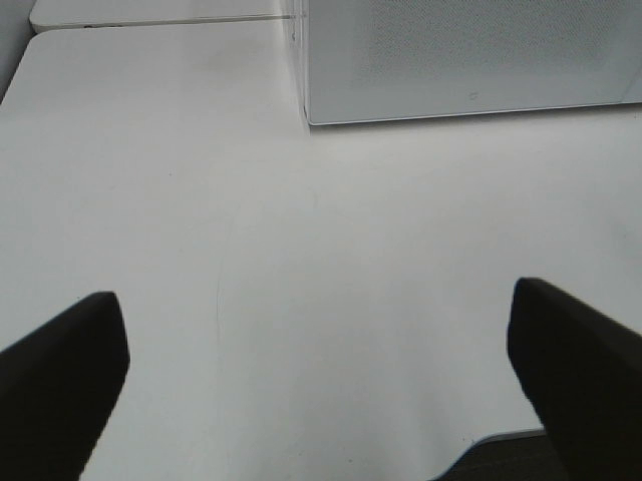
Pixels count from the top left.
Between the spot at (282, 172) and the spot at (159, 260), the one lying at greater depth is the spot at (282, 172).
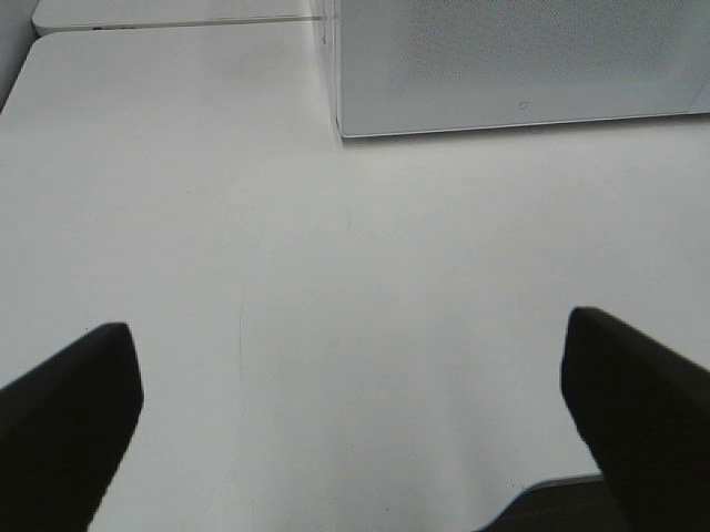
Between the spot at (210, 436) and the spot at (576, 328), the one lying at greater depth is the spot at (210, 436).
